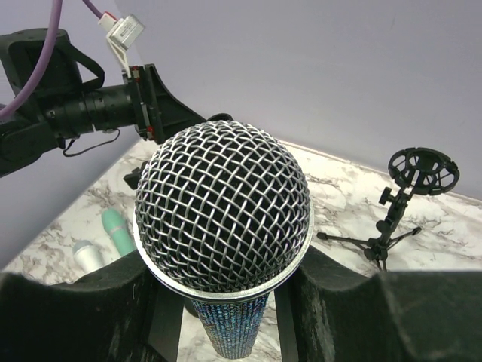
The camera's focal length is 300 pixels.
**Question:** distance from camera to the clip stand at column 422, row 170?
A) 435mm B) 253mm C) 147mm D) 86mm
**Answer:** A

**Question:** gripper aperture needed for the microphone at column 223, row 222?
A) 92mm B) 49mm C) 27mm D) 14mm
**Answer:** B

